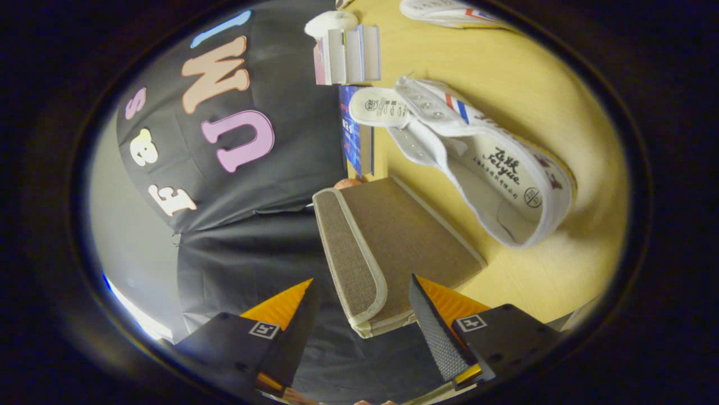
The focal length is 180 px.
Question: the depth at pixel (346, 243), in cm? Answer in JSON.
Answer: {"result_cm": 22.6}

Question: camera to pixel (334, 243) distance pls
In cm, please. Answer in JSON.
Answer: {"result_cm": 22.5}

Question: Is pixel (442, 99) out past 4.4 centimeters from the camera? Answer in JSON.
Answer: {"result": true}

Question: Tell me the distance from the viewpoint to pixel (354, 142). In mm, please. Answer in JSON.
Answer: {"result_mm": 448}

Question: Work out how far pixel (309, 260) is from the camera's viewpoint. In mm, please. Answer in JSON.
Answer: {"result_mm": 781}

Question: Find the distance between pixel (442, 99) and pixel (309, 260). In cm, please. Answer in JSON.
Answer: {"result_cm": 82.3}

